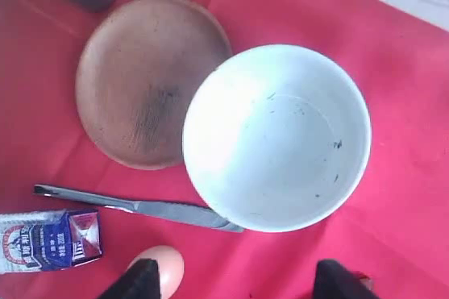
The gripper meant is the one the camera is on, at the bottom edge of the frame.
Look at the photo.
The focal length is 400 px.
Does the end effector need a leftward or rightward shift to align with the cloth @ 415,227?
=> right
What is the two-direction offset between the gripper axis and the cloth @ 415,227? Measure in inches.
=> right by 5.1 inches / down by 2.4 inches
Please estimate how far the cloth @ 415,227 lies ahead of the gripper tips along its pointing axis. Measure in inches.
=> around 6.0 inches
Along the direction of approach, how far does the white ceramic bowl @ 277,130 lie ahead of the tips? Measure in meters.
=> around 0.207 meters
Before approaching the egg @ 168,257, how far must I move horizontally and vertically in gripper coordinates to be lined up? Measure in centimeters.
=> left by 5.3 centimeters / down by 9.5 centimeters
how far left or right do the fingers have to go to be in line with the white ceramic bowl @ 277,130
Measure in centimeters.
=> right by 3.4 centimeters
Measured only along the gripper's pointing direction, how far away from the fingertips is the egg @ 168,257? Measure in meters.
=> around 0.172 meters
